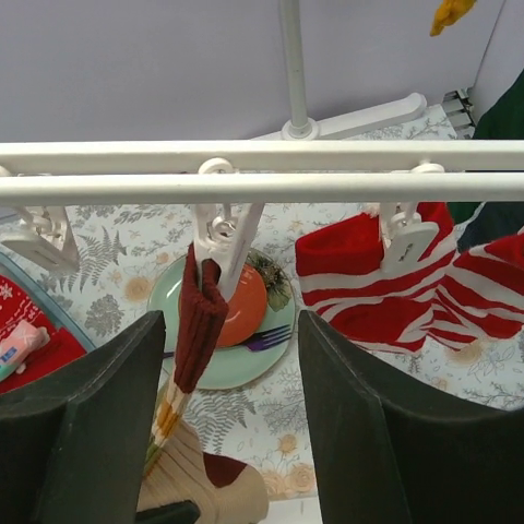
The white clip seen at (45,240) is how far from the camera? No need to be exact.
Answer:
14 centimeters
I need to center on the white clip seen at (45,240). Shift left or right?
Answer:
Left
